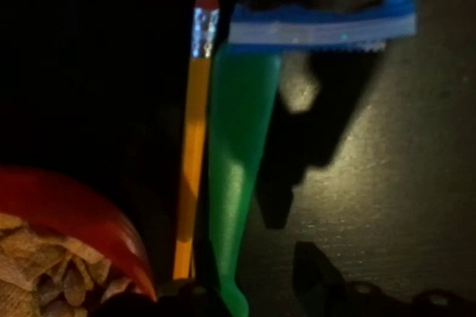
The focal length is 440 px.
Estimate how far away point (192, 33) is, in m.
0.14
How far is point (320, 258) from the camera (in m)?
0.15
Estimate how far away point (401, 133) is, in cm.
16.9
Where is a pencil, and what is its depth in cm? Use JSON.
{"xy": [193, 138], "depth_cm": 16.3}
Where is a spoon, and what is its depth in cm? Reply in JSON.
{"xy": [237, 162], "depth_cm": 16.2}
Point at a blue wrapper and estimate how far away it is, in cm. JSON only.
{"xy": [321, 26], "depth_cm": 12.0}
